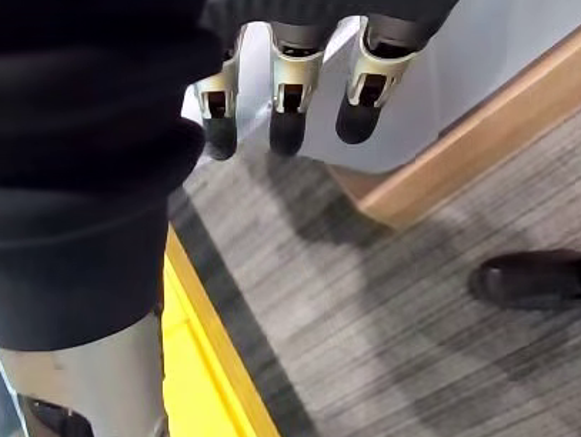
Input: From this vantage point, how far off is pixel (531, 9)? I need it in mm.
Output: 317 millimetres.
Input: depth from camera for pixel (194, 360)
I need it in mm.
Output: 497 millimetres.
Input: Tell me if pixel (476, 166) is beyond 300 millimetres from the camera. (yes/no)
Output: Yes.
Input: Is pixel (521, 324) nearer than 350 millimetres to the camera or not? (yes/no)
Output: No.
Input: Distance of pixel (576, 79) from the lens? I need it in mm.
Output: 470 millimetres.
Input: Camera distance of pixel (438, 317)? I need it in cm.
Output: 60.7 centimetres.
